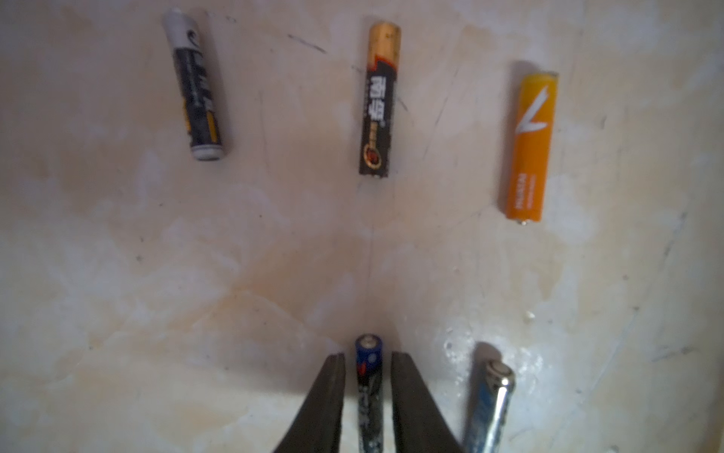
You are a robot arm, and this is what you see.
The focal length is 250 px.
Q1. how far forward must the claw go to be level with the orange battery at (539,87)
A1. Something like 2.4 cm.

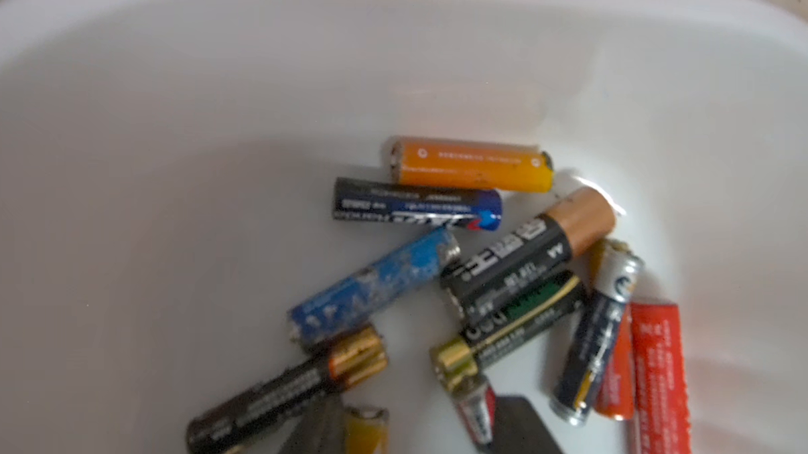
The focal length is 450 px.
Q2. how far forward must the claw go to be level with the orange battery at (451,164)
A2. Something like 4.3 cm.

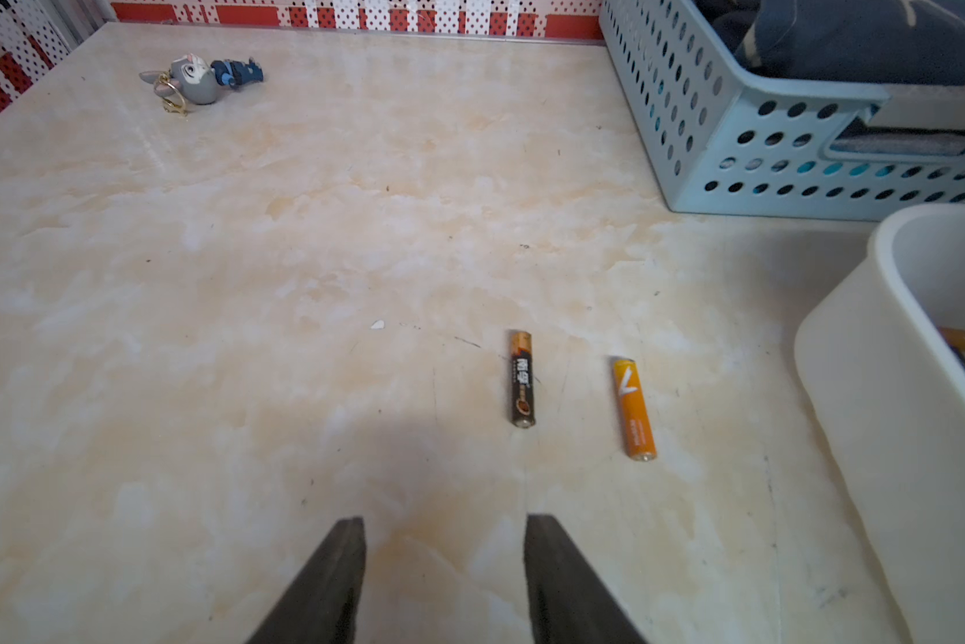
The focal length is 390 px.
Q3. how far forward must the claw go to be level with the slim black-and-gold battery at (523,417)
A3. Something like 7.2 cm.

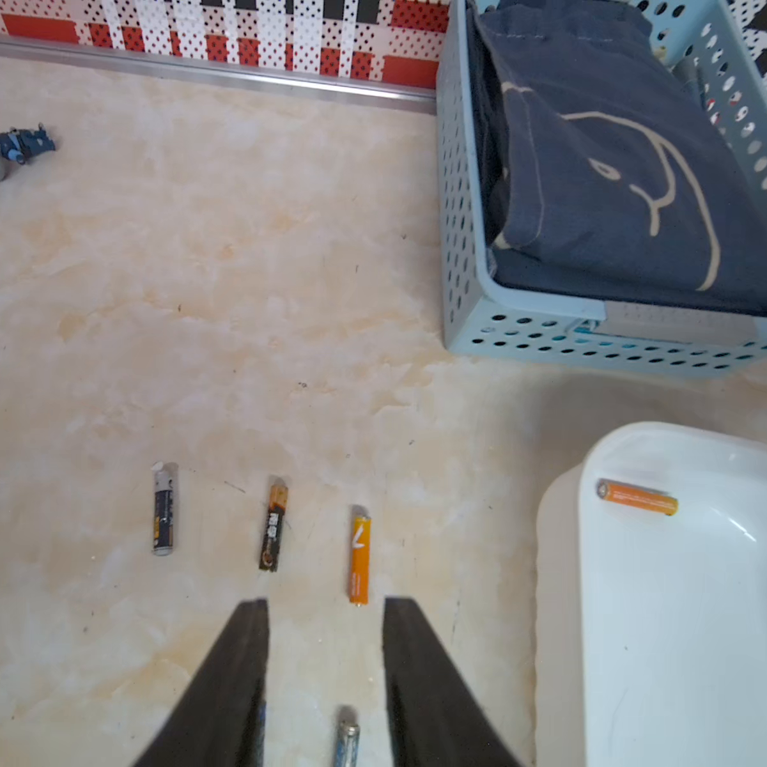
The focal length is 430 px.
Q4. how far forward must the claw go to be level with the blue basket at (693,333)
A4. Something like 14.6 cm.

